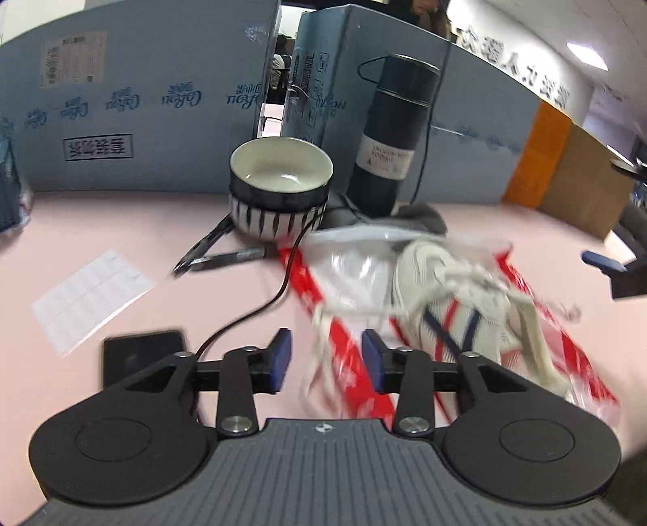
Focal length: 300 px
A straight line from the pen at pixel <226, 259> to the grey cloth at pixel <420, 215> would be 232 mm long.
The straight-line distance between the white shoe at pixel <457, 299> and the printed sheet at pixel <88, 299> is 326 mm.
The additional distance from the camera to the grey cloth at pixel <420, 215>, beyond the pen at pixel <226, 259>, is 67 mm.
